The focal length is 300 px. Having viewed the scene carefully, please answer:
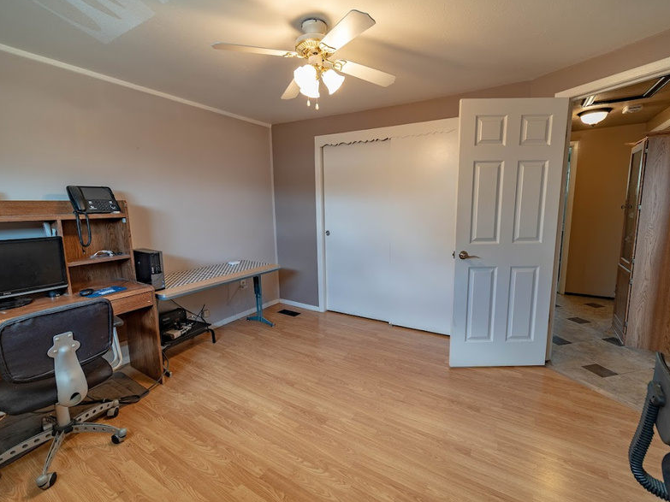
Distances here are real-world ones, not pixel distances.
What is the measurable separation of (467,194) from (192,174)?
8.46 ft

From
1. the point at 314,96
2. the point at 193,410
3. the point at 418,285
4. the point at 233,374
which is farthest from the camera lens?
the point at 418,285

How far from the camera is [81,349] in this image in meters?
1.63

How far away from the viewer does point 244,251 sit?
370cm

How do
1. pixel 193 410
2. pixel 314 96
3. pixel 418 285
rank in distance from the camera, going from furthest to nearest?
1. pixel 418 285
2. pixel 193 410
3. pixel 314 96

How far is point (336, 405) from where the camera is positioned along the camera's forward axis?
2.08m

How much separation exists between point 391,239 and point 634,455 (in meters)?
2.49

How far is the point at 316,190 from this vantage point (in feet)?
12.1

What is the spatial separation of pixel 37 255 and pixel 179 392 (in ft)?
4.22

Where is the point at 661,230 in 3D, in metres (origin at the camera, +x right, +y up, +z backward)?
(2.79, 0.18, -2.47)

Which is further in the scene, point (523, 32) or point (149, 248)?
point (149, 248)

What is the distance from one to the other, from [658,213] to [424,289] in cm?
207

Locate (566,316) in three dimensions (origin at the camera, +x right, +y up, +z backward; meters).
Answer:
(2.77, -0.78, -3.49)

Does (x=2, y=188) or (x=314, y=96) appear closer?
(x=314, y=96)

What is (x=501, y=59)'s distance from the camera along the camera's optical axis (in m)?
2.09

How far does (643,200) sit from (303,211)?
3357 mm

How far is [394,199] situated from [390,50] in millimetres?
1478

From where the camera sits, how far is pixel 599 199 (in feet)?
13.0

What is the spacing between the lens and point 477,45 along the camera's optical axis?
1903 millimetres

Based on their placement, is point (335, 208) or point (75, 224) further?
point (335, 208)

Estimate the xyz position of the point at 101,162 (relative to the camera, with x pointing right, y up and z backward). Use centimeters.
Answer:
(-183, 70, -250)

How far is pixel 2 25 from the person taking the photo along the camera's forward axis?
1.79 metres

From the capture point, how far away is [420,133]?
9.79 feet
